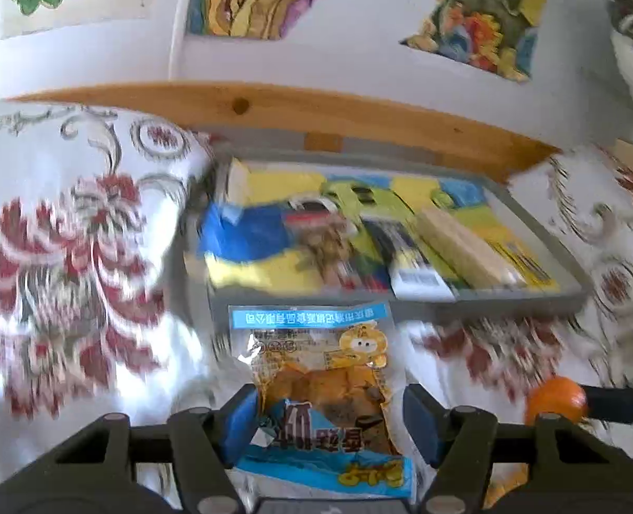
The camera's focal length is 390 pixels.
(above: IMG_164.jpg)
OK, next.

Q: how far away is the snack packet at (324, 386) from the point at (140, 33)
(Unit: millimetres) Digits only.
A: 506
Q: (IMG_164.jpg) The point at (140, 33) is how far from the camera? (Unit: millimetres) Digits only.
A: 417
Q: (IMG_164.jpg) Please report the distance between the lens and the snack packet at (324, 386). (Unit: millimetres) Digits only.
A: 146
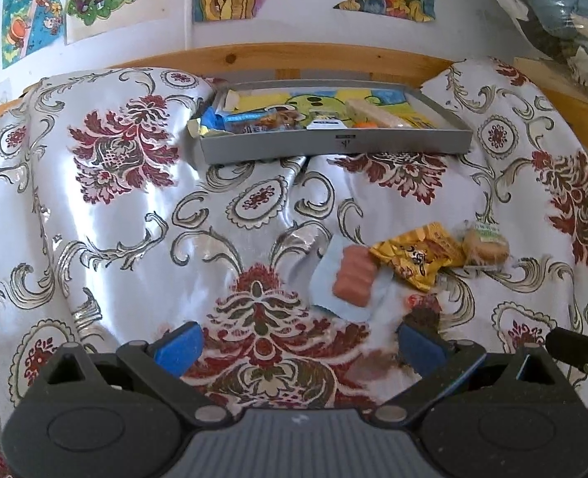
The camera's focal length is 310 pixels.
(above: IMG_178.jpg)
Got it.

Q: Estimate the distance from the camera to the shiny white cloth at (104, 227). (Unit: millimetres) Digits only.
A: 259
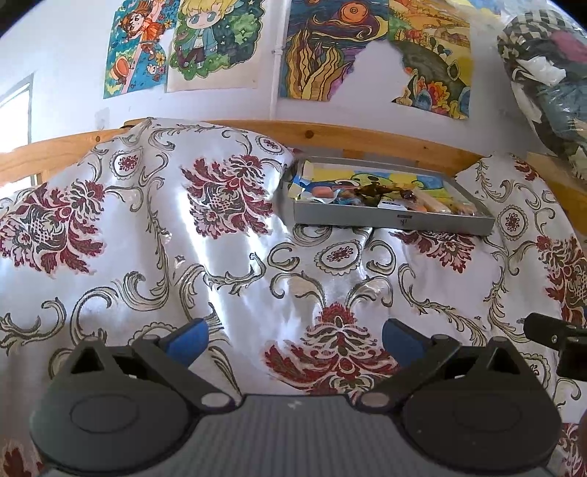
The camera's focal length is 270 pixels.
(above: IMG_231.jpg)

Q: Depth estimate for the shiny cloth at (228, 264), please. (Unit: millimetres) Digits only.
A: 318
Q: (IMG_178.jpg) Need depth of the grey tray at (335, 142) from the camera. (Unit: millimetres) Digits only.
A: 345
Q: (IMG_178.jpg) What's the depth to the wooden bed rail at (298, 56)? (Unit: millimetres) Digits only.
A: 509
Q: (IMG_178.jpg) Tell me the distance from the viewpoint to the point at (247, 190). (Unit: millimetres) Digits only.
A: 332
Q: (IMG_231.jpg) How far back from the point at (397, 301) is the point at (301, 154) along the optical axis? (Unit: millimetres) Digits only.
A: 276
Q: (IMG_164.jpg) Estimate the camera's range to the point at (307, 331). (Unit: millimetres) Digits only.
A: 168
